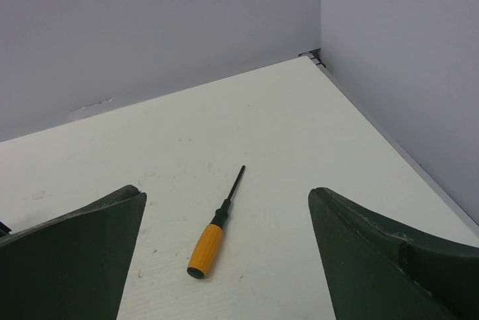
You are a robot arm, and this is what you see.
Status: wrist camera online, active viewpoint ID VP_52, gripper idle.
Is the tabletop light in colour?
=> Yes, it is.
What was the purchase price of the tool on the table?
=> The photo cannot tell.
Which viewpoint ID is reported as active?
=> The active viewpoint ID is VP_52.
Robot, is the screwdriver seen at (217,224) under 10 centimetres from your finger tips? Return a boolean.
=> False
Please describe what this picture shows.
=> A screwdriver with an orange-yellow handle and a dark shaft lies on a white surface beside plain grey walls, with two dark gripper fingers visible in the foreground.
